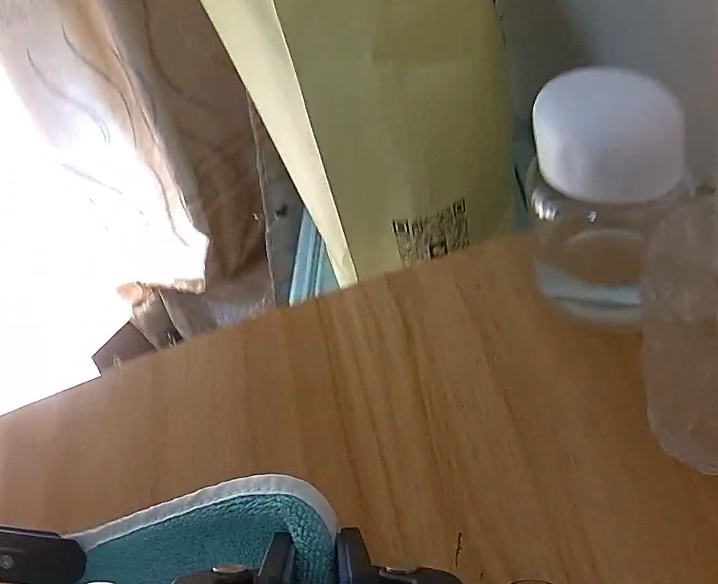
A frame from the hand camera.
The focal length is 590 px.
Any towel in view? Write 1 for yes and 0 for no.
1
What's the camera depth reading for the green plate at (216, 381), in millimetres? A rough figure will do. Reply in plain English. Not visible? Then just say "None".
None
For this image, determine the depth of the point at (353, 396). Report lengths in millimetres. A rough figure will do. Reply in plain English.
In camera coordinates, the point at (353, 396) has a depth of 317 mm.
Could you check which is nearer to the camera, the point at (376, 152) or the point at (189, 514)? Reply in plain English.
For the point at (376, 152) versus the point at (189, 514), closer to the camera is the point at (189, 514).
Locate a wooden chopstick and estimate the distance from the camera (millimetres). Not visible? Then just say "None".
None
